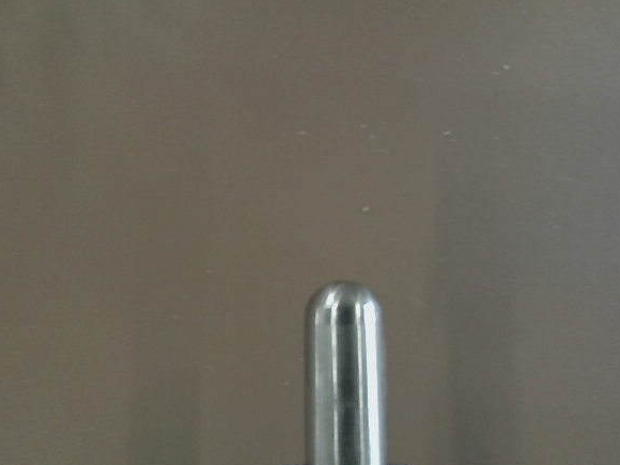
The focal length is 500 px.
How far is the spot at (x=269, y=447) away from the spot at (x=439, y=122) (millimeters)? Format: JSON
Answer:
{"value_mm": 188}
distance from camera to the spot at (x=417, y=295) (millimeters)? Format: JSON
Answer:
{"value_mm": 256}
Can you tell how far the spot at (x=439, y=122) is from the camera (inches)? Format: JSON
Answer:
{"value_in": 10.4}
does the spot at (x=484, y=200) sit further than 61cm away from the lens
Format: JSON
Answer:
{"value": false}
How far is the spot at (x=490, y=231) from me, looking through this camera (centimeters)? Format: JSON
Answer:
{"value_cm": 26.1}
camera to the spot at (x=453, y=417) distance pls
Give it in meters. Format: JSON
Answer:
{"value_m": 0.253}
